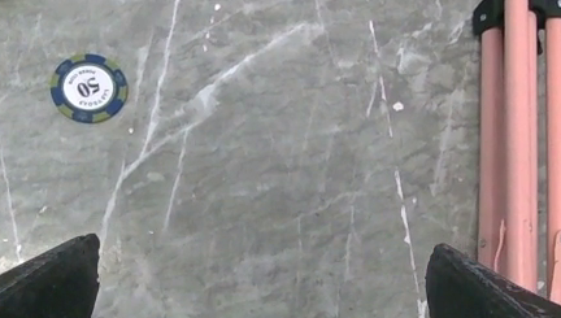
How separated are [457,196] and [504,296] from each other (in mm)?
256

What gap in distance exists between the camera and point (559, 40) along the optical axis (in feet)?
1.134

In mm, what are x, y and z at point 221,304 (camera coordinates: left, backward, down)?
(31, -294, 77)

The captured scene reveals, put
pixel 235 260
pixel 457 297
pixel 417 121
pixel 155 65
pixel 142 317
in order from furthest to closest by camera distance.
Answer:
pixel 417 121 → pixel 155 65 → pixel 235 260 → pixel 142 317 → pixel 457 297

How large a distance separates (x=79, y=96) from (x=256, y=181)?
0.106 meters

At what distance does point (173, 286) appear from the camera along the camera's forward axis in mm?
291

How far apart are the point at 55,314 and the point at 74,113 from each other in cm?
20.1

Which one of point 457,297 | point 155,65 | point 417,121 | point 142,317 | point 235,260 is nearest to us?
point 457,297

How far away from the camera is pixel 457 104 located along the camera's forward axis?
369 millimetres

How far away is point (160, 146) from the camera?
0.311 meters

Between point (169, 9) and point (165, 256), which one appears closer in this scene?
point (165, 256)

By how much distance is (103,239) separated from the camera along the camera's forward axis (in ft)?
0.948

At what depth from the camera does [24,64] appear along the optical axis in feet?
1.002

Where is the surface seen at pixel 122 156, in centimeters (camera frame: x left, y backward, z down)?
(8.5, -30.4, -0.1)

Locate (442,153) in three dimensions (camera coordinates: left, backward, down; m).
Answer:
(-0.102, -0.355, -0.003)

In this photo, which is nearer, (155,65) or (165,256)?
(165,256)

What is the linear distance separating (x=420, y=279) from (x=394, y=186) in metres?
0.058

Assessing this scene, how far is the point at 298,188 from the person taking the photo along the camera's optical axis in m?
0.324

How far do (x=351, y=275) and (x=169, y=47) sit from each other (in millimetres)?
168

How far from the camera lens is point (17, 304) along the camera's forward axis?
103mm

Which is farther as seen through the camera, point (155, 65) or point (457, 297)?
point (155, 65)

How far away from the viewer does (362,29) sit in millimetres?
367

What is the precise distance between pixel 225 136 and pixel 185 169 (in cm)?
3.0
